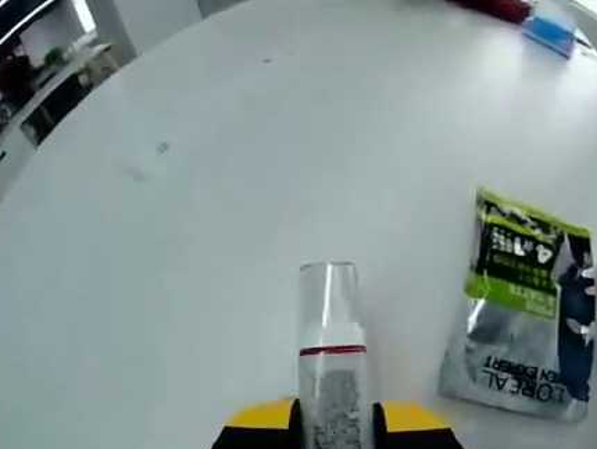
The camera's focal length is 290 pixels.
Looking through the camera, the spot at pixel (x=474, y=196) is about 20.0 cm away.
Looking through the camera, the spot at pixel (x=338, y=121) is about 27.2 cm away.
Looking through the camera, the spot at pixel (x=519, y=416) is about 10.9 cm away.
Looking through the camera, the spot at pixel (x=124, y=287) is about 21.0 cm away.
